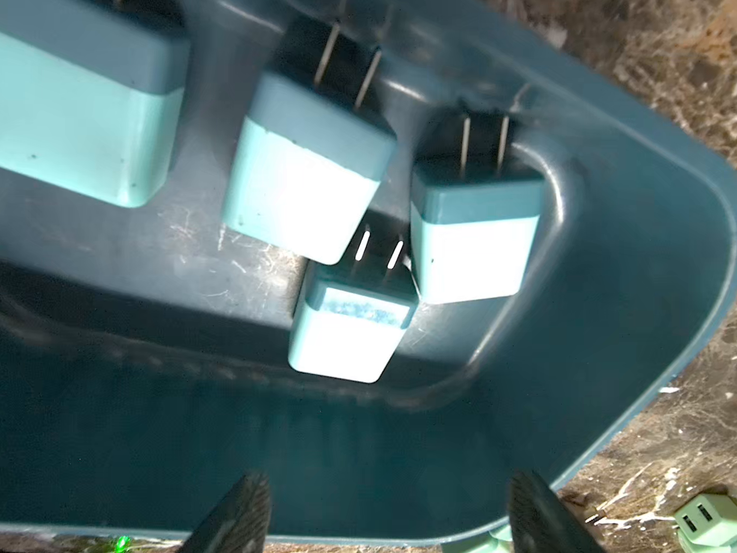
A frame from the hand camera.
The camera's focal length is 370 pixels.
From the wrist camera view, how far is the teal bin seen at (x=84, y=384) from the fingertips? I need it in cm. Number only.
12.8
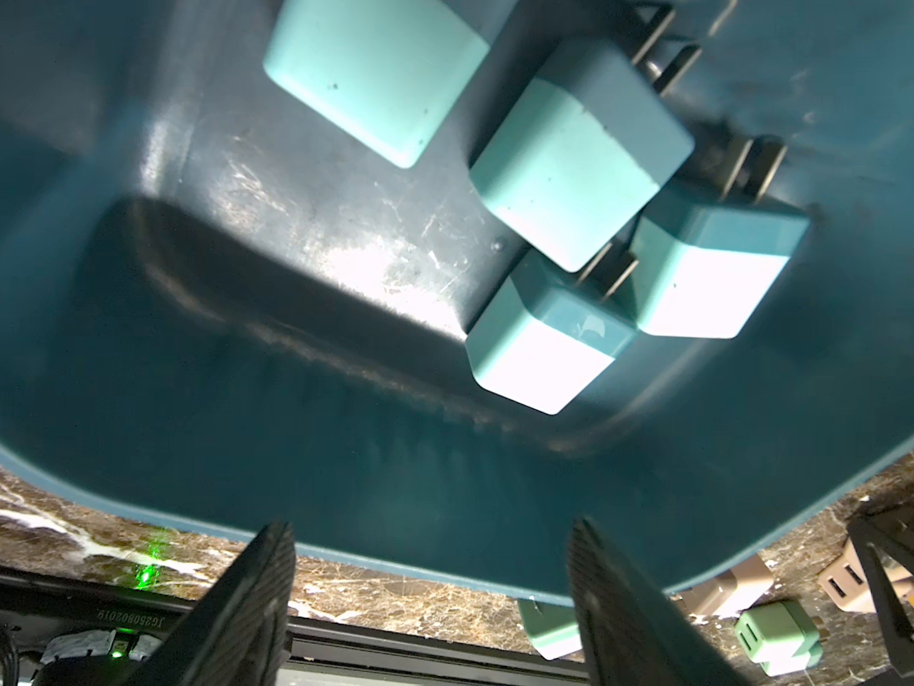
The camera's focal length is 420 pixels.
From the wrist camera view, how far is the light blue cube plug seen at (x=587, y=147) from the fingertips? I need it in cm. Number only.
9.6
